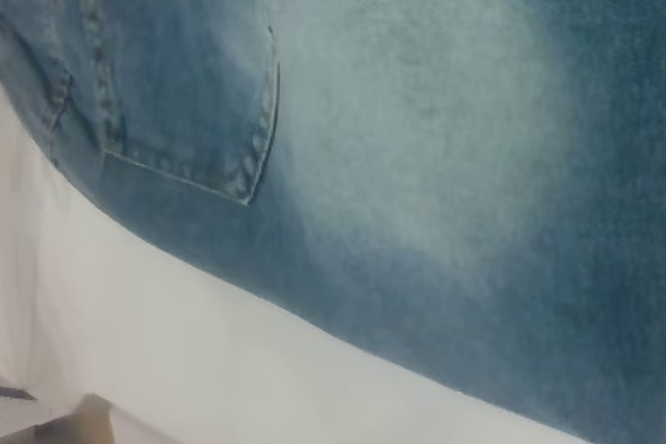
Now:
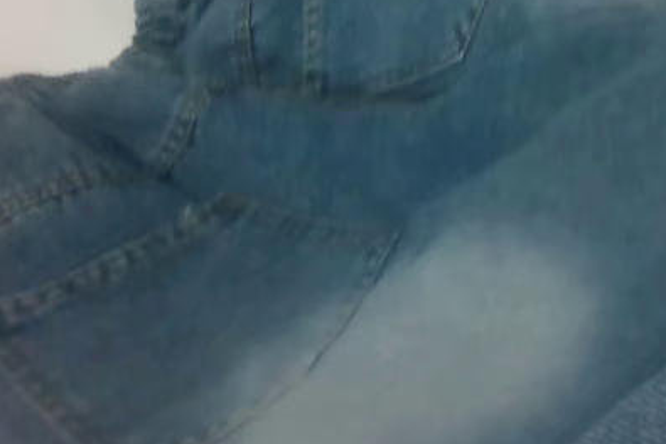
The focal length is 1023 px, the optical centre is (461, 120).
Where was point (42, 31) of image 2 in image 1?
out of view
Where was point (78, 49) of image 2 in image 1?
out of view
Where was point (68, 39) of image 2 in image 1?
out of view
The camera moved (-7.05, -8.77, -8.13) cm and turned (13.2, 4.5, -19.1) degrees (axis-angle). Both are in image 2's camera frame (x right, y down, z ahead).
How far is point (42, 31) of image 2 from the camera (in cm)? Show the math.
Same point in image 1: out of view, so can't triangulate
Estimated depth ≈ 73.5 cm
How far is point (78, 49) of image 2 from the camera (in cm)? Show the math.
Same point in image 1: out of view, so can't triangulate
Estimated depth ≈ 69.0 cm
